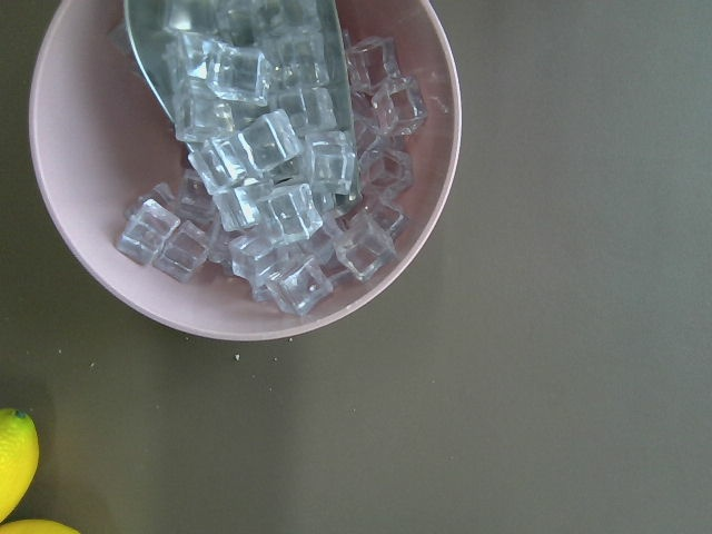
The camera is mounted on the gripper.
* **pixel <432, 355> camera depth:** 0.33 meters
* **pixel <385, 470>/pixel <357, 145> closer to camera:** Pixel <357, 145>
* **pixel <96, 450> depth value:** 0.35 meters
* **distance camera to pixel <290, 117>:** 0.24 meters
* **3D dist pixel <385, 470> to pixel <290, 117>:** 0.23 meters
